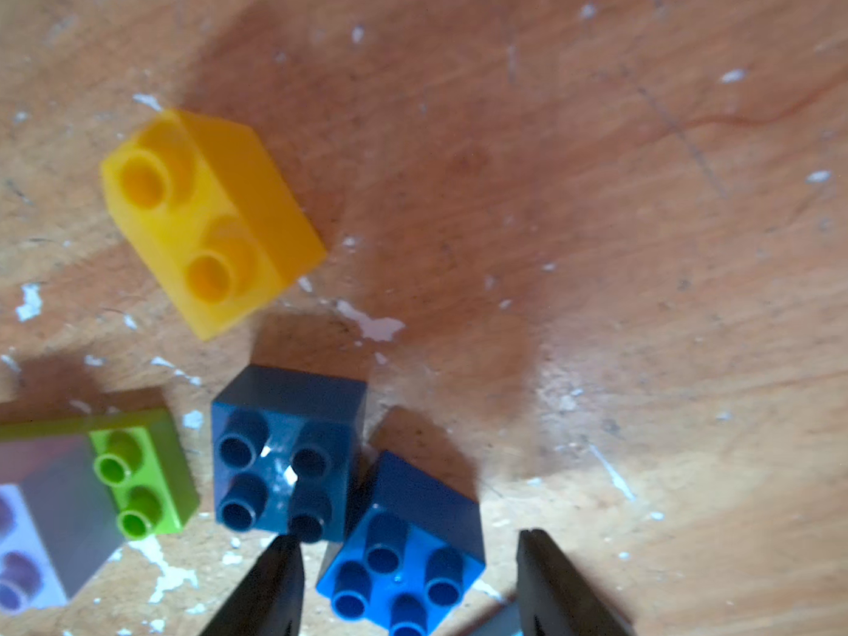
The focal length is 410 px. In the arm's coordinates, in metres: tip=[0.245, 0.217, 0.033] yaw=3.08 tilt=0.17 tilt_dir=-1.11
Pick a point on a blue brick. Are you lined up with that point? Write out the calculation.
Blue brick: at (287, 417)
Going straight down, the gripper lands at: (413, 554)
Error right in the image ~ -0.028 m
Error up in the image ~ 0.031 m
Image right, in the arm's axes = (cos(yaw), sin(yaw)) = (cos(3.08), sin(3.08)) = (-0.998, 0.062)
Image up, in the arm's axes = (-sin(yaw), cos(yaw)) = (-0.062, -0.998)
Move = error right * image right + error up * image up = -0.028 * (-0.998, 0.062) + 0.031 * (-0.062, -0.998) = (0.026, -0.033) m
New position = tip + move = (0.245, 0.217) + (0.026, -0.033) = (0.271, 0.184) m
Length of the move = sqrt(0.026**2 + (-0.033)**2) = 0.042 m
Lined up (within 0.02 m)? 0.042 >= 0.02, so no
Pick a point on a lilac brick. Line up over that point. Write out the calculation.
Lilac brick: at (8, 519)
Going straight down, the gripper lands at: (413, 554)
Error right in the image ~ -0.090 m
Error up in the image ~ 0.010 m
Image right, in the arm's axes = (cos(yaw), sin(yaw)) = (cos(3.08), sin(3.08)) = (-0.998, 0.062)
Image up, in the arm's axes = (-sin(yaw), cos(yaw)) = (-0.062, -0.998)
Move = error right * image right + error up * image up = -0.090 * (-0.998, 0.062) + 0.010 * (-0.062, -0.998) = (0.089, -0.016) m
New position = tip + move = (0.245, 0.217) + (0.089, -0.016) = (0.334, 0.201) m
Length of the move = sqrt(0.089**2 + (-0.016)**2) = 0.090 m
Lined up to begin with (within 0.02 m)? 0.090 >= 0.02, so no
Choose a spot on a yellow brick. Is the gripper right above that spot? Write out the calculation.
Yellow brick: at (202, 207)
Going straight down, the gripper lands at: (413, 554)
Error right in the image ~ -0.036 m
Error up in the image ~ 0.073 m
Image right, in the arm's axes = (cos(yaw), sin(yaw)) = (cos(3.08), sin(3.08)) = (-0.998, 0.062)
Image up, in the arm's axes = (-sin(yaw), cos(yaw)) = (-0.062, -0.998)
Move = error right * image right + error up * image up = -0.036 * (-0.998, 0.062) + 0.073 * (-0.062, -0.998) = (0.031, -0.075) m
New position = tip + move = (0.245, 0.217) + (0.031, -0.075) = (0.276, 0.142) m
Length of the move = sqrt(0.031**2 + (-0.075)**2) = 0.081 m
Lined up (within 0.02 m)? 0.081 >= 0.02, so no
